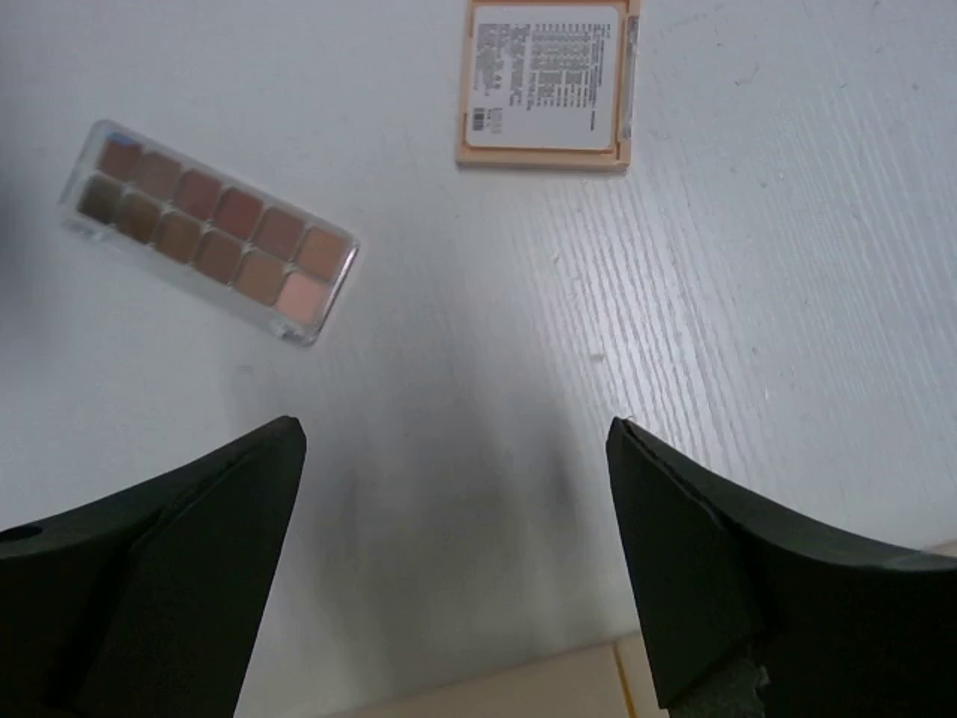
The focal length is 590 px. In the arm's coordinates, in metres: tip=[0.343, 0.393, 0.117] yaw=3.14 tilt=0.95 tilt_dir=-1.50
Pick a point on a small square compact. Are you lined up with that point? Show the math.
Small square compact: at (549, 83)
Where the gripper would land if lowered vertically: (485, 420)
Offset right in the image ≈ 0.026 m
Offset up in the image ≈ 0.135 m
Image right, in the arm's axes = (cos(yaw), sin(yaw)) = (cos(3.14), sin(3.14)) = (-1.000, 0.002)
Image up, in the arm's axes = (-sin(yaw), cos(yaw)) = (-0.002, -1.000)
Move = offset right · image right + offset up · image up = 0.026 · (-1.000, 0.002) + 0.135 · (-0.002, -1.000) = (-0.026, -0.135) m
New position = tip + move = (0.343, 0.393) + (-0.026, -0.135) = (0.317, 0.258) m
Length of the move = √((-0.026)² + (-0.135)²) = 0.137 m
Lined up (within 0.02 m)? 0.137 ≥ 0.02, so no
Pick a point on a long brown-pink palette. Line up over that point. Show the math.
Long brown-pink palette: at (211, 231)
Where the gripper would land if lowered vertically: (485, 420)
Offset right in the image ≈ -0.120 m
Offset up in the image ≈ 0.081 m
Image right, in the arm's axes = (cos(yaw), sin(yaw)) = (cos(3.14), sin(3.14)) = (-1.000, 0.002)
Image up, in the arm's axes = (-sin(yaw), cos(yaw)) = (-0.002, -1.000)
Move = offset right · image right + offset up · image up = -0.120 · (-1.000, 0.002) + 0.081 · (-0.002, -1.000) = (0.120, -0.081) m
New position = tip + move = (0.343, 0.393) + (0.120, -0.081) = (0.463, 0.312) m
Length of the move = √(0.120² + (-0.081)²) = 0.145 m
Lined up before moving (within 0.02 m)? 0.145 ≥ 0.02, so no
